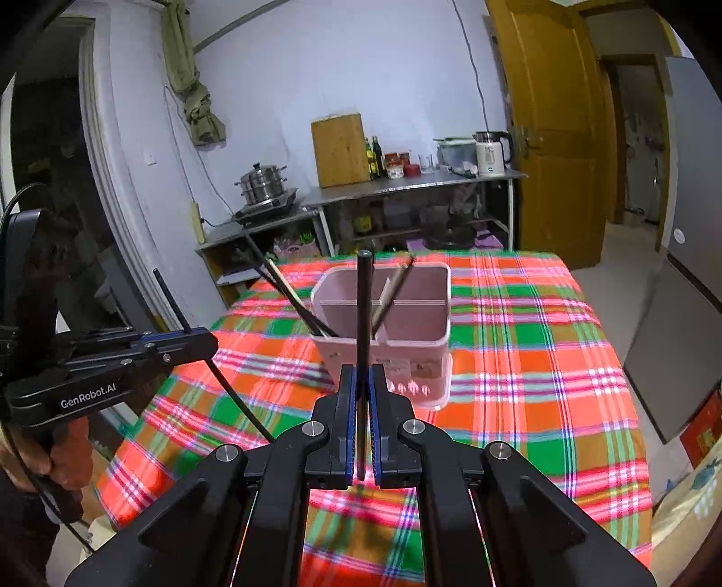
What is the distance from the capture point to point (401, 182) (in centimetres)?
135.8

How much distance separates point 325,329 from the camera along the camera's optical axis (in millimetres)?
308

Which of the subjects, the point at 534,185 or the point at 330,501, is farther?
the point at 534,185

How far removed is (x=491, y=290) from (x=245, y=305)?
1.698ft

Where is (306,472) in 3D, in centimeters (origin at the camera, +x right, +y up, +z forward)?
(-1.4, -4.6, 6.4)

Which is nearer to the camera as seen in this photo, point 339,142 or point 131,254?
point 131,254

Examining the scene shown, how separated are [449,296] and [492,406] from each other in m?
0.147

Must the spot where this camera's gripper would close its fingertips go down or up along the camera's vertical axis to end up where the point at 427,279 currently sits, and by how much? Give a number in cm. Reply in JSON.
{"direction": "up", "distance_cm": 6.4}

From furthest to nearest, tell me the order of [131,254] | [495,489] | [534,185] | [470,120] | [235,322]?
[470,120]
[534,185]
[131,254]
[235,322]
[495,489]

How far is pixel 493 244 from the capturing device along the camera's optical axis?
141.6 cm

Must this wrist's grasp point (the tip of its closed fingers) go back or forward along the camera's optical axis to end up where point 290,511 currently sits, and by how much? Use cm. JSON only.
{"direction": "back", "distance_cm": 8.1}

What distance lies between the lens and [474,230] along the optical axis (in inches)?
57.32

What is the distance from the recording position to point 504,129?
1.398m

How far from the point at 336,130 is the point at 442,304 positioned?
158.5 centimetres

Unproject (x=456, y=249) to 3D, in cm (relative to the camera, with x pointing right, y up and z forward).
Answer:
(53.3, 29.2, 142.8)

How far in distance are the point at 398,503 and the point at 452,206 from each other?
5.457 feet

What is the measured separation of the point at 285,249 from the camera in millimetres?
1422

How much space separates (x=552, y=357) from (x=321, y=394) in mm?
321

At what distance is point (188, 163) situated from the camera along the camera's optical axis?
126.2 centimetres

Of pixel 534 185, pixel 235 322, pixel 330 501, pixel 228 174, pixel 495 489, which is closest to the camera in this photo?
pixel 495 489

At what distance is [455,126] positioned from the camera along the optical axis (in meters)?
1.420

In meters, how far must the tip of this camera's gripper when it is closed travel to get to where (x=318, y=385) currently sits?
0.263

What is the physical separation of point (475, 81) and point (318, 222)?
1389mm

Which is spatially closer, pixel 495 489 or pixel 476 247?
pixel 495 489

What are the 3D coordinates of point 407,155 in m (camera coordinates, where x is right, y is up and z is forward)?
(0.299, 0.915, 1.529)

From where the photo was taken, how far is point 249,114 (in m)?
1.383

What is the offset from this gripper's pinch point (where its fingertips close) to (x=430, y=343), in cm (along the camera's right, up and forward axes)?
(6.5, -0.1, 12.0)
